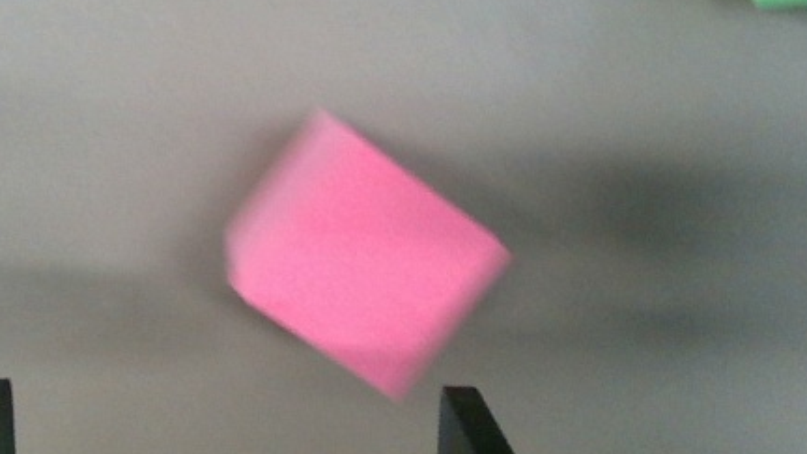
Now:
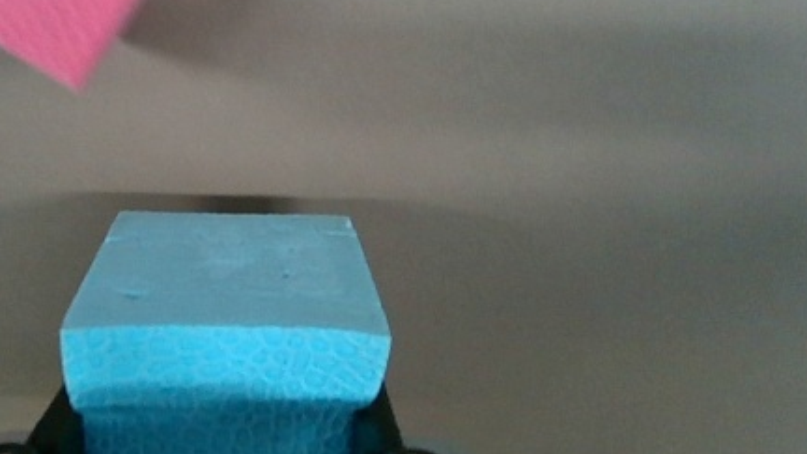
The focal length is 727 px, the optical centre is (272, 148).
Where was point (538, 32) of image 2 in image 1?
[641, 325]
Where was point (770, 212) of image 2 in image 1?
out of view
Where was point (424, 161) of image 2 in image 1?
[560, 412]
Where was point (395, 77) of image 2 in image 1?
[543, 354]
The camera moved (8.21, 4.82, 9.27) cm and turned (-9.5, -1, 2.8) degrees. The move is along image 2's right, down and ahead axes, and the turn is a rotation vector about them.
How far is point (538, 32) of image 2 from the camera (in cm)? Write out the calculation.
Same point in image 1: (641, 325)
Lens distortion: small
Corrected for the turn = (641, 325) rotated by (9.5, 1, -2.8) degrees = (653, 184)
Parallax in y = 184 - 32 = 152 px
Pixels from centre = 184 - 148 = 36 px
Depth = (focal length · move down - pixels from centre · move ahead) / parallax = (727 · 4.82 - 36 · 9.27) / 152 = (3504.14 - 333.72) / 152 = 3170.42 / 152 = 20.9 cm
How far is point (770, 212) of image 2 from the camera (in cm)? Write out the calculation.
Same point in image 1: out of view, so can't triangulate
Depth by eye ≈ 22.5 cm
